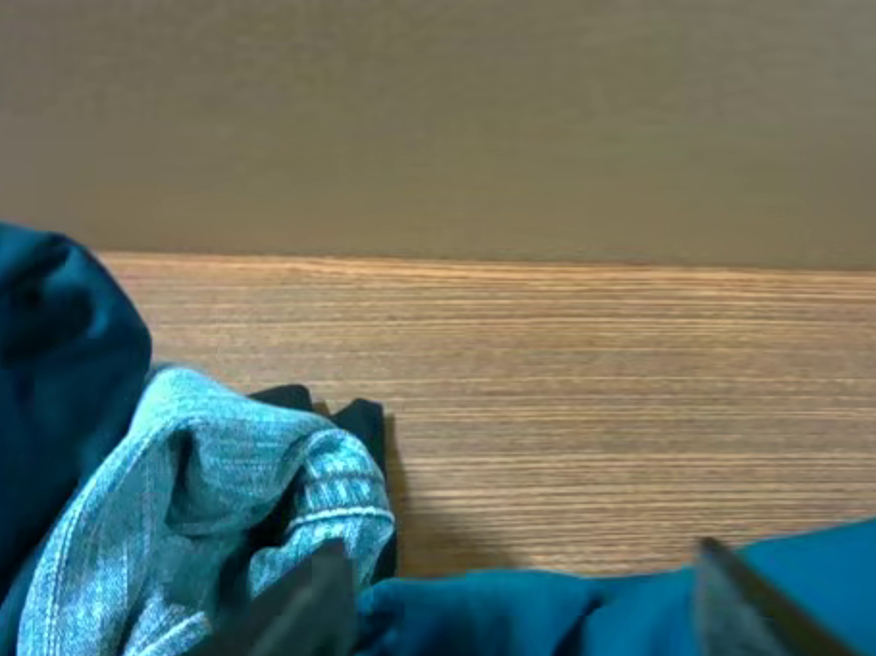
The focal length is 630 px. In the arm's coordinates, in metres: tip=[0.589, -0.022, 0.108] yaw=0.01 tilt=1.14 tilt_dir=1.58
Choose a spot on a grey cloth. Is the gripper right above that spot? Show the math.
Grey cloth: at (153, 566)
Going straight down, the gripper lands: below the picture
Gap right in the picture ≈ -0.066 m
Gap up in the picture ≈ 0.005 m
Picture right, in the arm's axes = (cos(yaw), sin(yaw)) = (cos(0.01), sin(0.01)) = (1.000, 0.010)
Picture up, in the arm's axes = (-sin(yaw), cos(yaw)) = (-0.010, 1.000)
Move = gap right * picture right + gap up * picture up = -0.066 * (1.000, 0.010) + 0.005 * (-0.010, 1.000) = (-0.066, 0.004) m
New position = tip + move = (0.589, -0.022) + (-0.066, 0.004) = (0.523, -0.018) m
Length of the move = sqrt((-0.066)^2 + 0.004^2) = 0.066 m
Lined up (within 0.02 m)? 0.066 >= 0.02, so no
